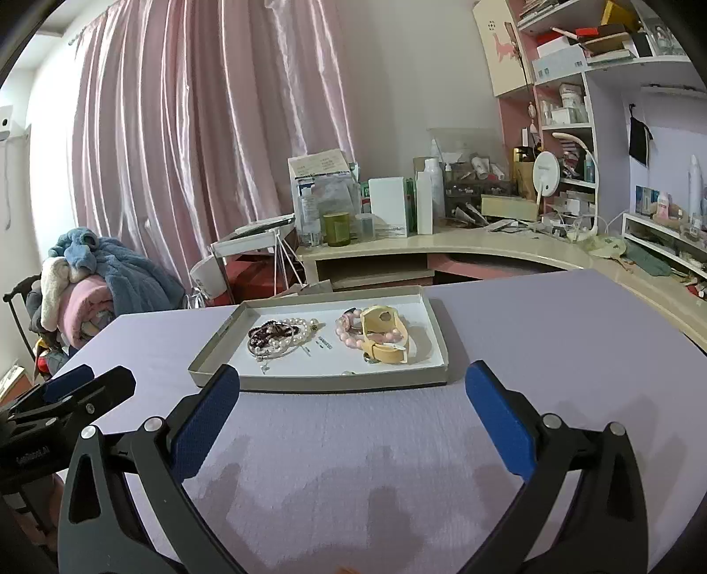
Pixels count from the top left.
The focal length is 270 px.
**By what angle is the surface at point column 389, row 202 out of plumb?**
1°.

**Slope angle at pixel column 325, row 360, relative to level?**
1°.

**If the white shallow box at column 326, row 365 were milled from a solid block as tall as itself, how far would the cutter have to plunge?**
26 millimeters.

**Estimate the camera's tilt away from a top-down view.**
67°.

